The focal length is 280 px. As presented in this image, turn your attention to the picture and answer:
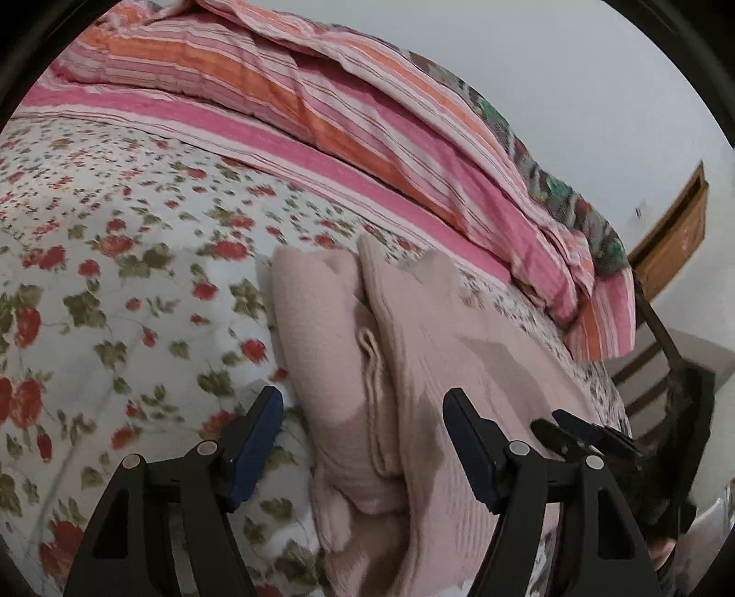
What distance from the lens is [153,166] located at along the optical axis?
0.526 ft

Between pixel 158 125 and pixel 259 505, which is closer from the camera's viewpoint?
pixel 259 505

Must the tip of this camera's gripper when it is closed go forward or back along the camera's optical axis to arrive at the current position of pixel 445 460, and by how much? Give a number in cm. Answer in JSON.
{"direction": "back", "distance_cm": 2.7}

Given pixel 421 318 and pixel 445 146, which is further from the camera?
pixel 445 146

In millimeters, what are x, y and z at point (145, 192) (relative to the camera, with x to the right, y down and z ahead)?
(-154, -90, 141)

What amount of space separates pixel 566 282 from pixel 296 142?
62.9cm

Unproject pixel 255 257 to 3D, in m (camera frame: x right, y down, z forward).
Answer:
(-0.068, -0.039, 0.167)

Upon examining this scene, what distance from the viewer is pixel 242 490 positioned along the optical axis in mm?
64

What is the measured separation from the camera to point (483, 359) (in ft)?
0.682

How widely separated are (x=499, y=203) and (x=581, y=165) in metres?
0.485

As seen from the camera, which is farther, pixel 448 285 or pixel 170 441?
pixel 448 285

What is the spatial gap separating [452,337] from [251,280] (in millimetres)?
142

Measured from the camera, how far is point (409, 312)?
169mm

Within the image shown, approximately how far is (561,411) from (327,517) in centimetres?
24.0

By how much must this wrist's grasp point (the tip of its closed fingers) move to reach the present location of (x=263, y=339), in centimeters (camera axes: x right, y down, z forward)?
(-4.9, -2.5, 0.2)

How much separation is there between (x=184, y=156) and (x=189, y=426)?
247mm

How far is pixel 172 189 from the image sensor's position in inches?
6.23

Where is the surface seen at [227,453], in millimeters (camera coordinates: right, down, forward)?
(-39, 38, 68)

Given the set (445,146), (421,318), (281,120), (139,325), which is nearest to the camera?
(139,325)

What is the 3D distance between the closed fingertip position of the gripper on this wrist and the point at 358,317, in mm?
40

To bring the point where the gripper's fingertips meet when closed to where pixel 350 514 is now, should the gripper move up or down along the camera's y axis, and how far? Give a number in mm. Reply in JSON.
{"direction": "down", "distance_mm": 43}

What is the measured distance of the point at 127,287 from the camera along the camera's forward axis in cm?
10.1

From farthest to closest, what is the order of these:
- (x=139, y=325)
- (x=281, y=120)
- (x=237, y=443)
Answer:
(x=281, y=120)
(x=139, y=325)
(x=237, y=443)

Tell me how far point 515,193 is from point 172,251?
1.627 ft

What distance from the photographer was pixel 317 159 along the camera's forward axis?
1.054ft

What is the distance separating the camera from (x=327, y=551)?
81 mm

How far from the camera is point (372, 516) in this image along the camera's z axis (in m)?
0.094
